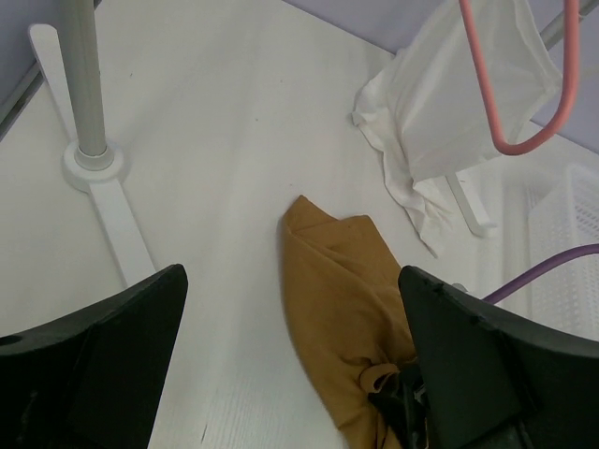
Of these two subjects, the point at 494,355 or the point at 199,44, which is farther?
the point at 199,44

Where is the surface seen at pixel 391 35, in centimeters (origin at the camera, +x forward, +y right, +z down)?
(66.0, 16.6, -35.2)

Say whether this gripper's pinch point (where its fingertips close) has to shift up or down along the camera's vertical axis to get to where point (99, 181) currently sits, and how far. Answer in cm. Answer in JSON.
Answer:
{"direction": "up", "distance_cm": 6.7}

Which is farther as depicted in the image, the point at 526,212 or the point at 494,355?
the point at 526,212

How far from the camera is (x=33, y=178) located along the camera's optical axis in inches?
14.69

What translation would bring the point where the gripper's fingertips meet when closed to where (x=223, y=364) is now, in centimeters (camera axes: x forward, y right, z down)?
(21.9, -7.7, 11.9)

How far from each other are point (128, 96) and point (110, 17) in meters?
0.136

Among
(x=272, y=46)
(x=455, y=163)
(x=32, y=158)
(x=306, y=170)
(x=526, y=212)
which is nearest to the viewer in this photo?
(x=32, y=158)

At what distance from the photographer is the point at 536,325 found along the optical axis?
8.8 centimetres

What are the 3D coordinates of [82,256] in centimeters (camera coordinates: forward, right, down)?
(36.1, -21.8, 2.9)

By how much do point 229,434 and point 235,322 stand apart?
106mm

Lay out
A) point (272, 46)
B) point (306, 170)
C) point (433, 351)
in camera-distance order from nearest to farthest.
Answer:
1. point (433, 351)
2. point (306, 170)
3. point (272, 46)

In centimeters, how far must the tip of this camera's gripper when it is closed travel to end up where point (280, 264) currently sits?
28.7

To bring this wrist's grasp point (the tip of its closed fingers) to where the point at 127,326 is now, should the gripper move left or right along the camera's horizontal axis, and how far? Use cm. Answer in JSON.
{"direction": "left", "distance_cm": 4.5}

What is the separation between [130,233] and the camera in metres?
0.367

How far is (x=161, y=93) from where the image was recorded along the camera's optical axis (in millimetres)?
469

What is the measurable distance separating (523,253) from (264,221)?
0.439 metres

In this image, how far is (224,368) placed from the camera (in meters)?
0.367

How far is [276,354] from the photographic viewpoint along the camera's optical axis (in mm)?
390

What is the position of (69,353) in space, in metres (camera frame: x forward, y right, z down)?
(0.073, -0.047, 0.025)

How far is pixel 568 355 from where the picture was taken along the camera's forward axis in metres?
0.060

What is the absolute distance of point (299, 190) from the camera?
1.594 feet

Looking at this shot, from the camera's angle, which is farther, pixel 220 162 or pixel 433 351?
pixel 220 162

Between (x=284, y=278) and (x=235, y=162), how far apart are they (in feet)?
0.535

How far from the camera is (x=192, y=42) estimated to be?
0.522 meters

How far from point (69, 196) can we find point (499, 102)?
0.478 m

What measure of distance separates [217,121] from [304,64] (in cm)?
20.0
